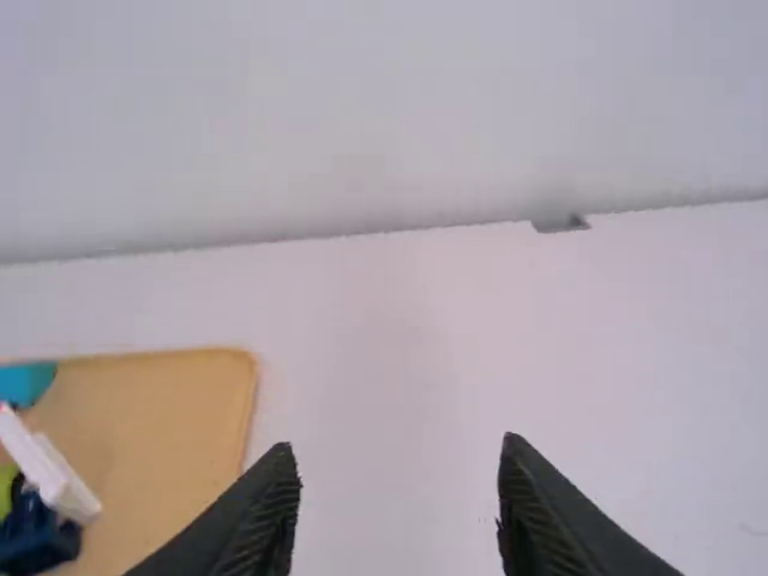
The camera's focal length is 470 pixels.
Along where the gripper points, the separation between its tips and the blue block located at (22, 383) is 23 cm.
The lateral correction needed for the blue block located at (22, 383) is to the left.
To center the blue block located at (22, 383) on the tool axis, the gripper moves 30 cm left and 16 cm down.
